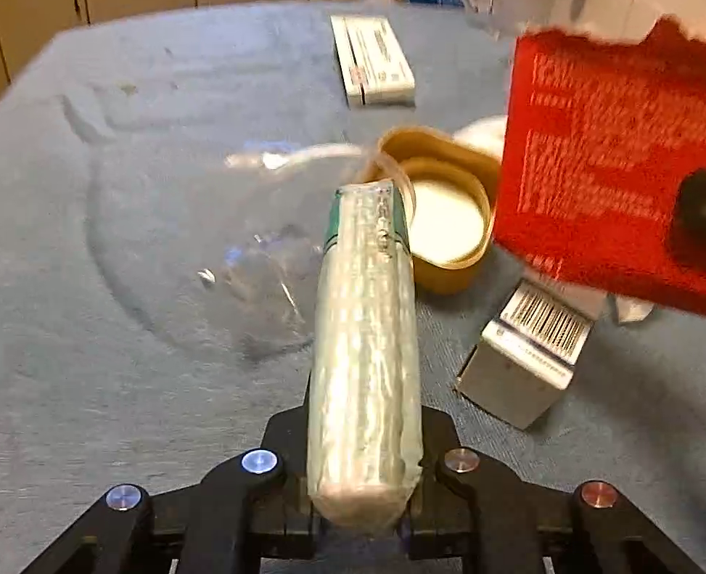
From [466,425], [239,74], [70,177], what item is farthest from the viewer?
[239,74]

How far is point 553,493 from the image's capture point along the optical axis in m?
0.073

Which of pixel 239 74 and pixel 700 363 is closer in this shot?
pixel 700 363

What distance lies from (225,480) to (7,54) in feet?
5.508

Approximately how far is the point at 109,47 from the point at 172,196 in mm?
296

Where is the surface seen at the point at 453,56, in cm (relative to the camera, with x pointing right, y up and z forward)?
(10.2, 23.2, 39.9)

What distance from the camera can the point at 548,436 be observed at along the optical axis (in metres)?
0.153

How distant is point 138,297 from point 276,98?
0.193 metres

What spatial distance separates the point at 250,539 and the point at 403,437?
32 millimetres

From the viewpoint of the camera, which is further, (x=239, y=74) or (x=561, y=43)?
(x=239, y=74)

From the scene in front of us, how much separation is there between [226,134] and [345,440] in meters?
0.243

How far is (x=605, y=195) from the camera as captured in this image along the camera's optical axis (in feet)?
0.381

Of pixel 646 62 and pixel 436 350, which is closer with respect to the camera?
pixel 646 62

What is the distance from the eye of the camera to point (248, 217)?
0.710 feet

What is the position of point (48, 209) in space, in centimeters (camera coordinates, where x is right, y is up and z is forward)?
(-17.2, 4.1, 20.6)

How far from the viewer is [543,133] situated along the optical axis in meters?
0.124

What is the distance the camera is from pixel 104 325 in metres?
0.166

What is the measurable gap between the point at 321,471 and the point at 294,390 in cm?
9.0

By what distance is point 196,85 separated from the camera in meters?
0.309

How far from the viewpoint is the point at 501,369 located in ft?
0.464

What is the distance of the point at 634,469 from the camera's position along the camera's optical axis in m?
0.142

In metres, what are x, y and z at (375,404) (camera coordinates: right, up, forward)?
(0.004, -0.020, 0.075)

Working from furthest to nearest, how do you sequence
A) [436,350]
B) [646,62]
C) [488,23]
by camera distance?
[488,23] → [436,350] → [646,62]
